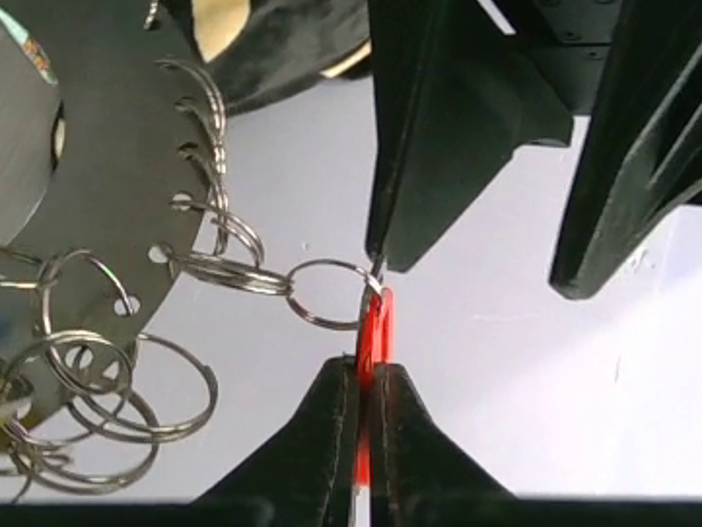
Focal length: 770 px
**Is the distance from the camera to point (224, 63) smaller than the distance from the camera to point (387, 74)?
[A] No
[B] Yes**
[A] No

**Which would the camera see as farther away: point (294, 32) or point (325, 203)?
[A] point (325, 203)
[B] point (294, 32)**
[A] point (325, 203)

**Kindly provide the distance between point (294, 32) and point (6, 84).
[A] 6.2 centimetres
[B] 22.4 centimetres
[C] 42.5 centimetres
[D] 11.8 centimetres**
[B] 22.4 centimetres

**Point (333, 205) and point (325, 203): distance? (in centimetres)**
0.8 centimetres.

